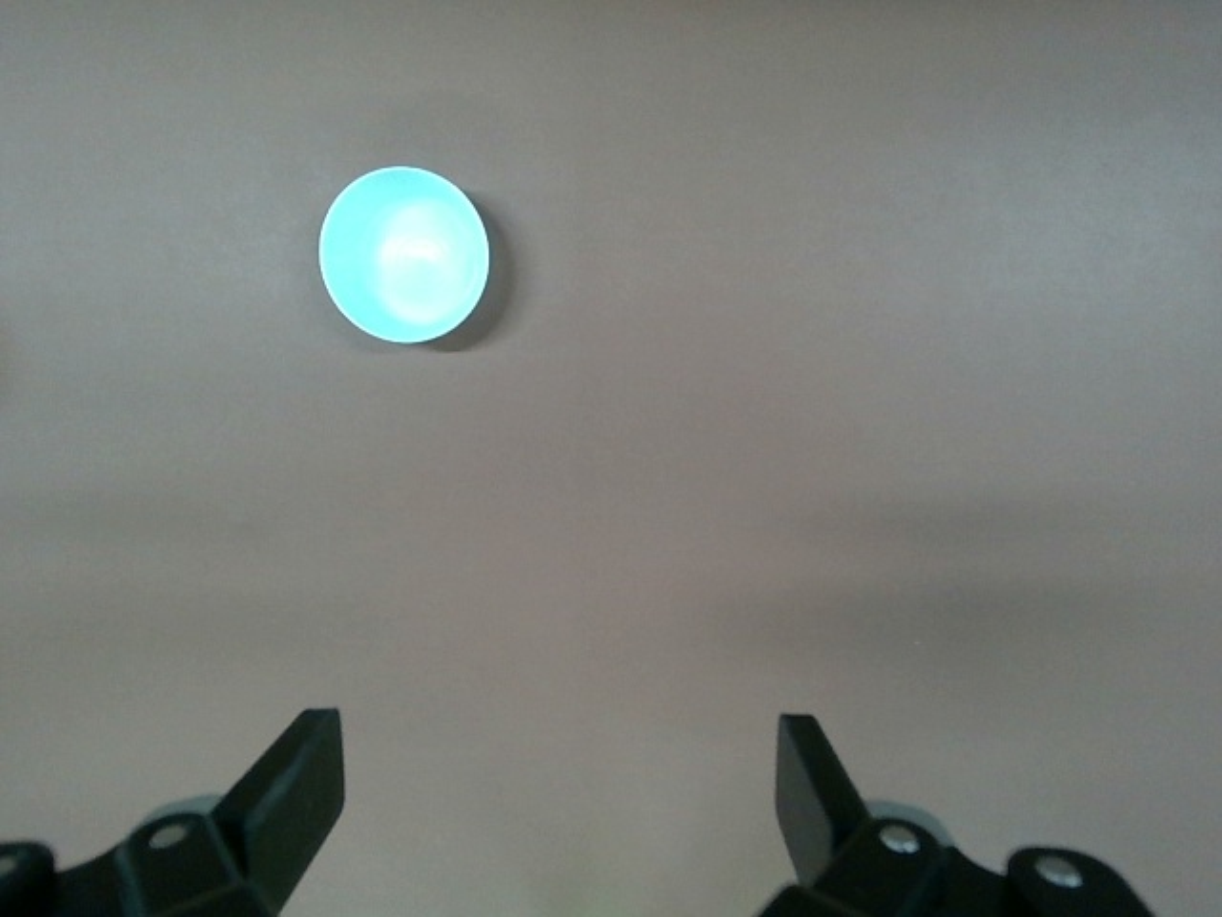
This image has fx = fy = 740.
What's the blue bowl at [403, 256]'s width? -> Around 122 mm
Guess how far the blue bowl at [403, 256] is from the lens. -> Around 551 mm
